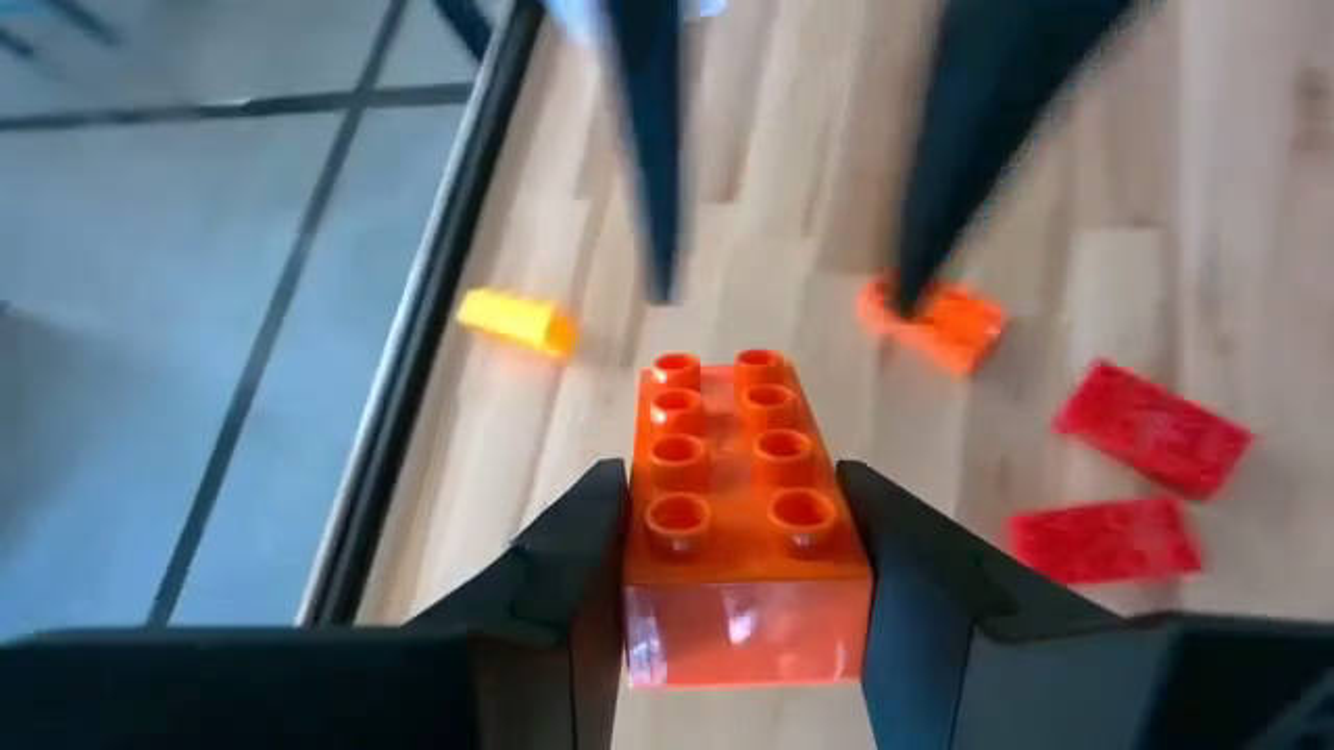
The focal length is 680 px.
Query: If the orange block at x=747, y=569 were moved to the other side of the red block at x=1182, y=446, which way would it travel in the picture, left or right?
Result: right
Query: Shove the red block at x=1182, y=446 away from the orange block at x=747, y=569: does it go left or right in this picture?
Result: right
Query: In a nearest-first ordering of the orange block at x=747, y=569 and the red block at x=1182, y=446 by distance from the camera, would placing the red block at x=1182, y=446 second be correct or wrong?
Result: correct
